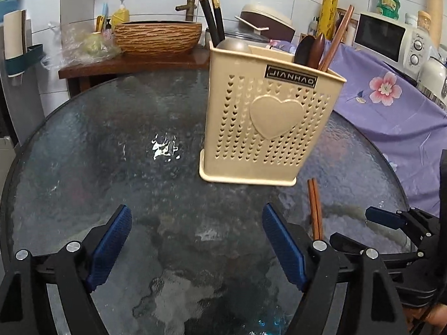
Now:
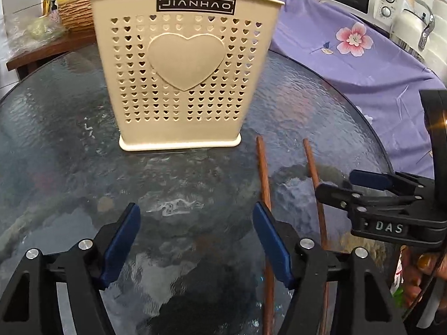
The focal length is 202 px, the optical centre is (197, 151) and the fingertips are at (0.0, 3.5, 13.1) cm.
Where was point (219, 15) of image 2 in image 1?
[305, 87]
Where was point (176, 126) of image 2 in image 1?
[252, 166]
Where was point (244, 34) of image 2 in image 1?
[318, 103]
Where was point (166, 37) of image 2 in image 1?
[266, 98]
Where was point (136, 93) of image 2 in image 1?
[231, 136]
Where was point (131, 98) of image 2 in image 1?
[225, 139]
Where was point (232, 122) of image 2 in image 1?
[294, 167]
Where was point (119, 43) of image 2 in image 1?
[231, 95]
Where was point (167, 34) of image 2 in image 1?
[267, 96]
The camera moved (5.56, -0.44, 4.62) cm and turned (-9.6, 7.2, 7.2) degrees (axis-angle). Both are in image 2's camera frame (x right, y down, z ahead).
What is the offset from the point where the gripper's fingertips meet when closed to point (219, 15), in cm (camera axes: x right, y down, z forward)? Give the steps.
Match in image 1: (305, 87)
Lens distortion: too large to triangulate
Depth ≈ 11.4 cm
Right of the camera ≈ 1.5 cm
Down from the camera ≈ -9.3 cm
Offset = (right, down, depth) - fingertips = (1.5, -9.3, 11.4) - (0.0, 3.5, 13.1) = (1.5, -12.8, -1.7) cm
Would closing now pinch that exact spot? no
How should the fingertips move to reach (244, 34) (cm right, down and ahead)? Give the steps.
Match in image 1: (318, 103)
Lens distortion: too large to triangulate
Depth ≈ 12.7 cm
Right of the camera ≈ 3.5 cm
Down from the camera ≈ -8.6 cm
Offset = (right, down, depth) - fingertips = (3.5, -8.6, 12.7) - (0.0, 3.5, 13.1) = (3.5, -12.1, -0.4) cm
Would closing now pinch that exact spot? no
